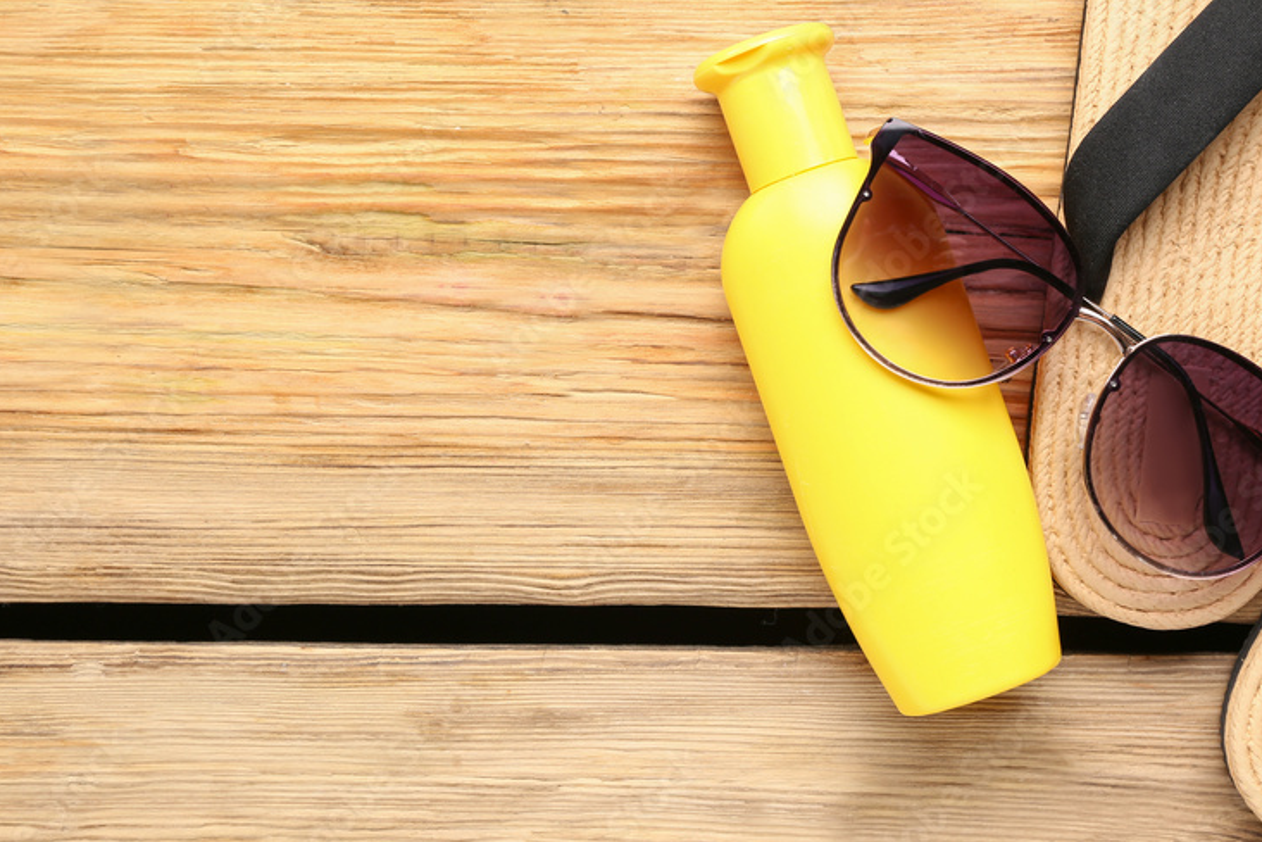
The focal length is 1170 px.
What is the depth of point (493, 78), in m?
0.32
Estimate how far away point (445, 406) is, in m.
0.32
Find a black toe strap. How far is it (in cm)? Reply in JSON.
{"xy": [1261, 54], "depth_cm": 29.5}
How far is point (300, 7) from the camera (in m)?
0.32
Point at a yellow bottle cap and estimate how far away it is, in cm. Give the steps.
Pixel: (780, 102)
Edges: (755, 37), (802, 171)
Span in the image = √((802 − 755)² + (171 − 37)²) = 142 px
Actual span ≈ 3.4 cm
Distance = focal length × actual span / span in the image = 1170 × 3.4 / 142 = 28.0 cm
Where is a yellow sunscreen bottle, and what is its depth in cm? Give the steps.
Pixel: (868, 423)
Edges: (733, 50), (981, 697)
Span in the image = √((981 − 733)² + (697 − 50)²) = 693 px
Actual span ≈ 16.8 cm
Distance = focal length × actual span / span in the image = 1170 × 16.8 / 693 = 28.4 cm
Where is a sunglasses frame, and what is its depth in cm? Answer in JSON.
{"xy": [1090, 316], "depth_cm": 29.8}
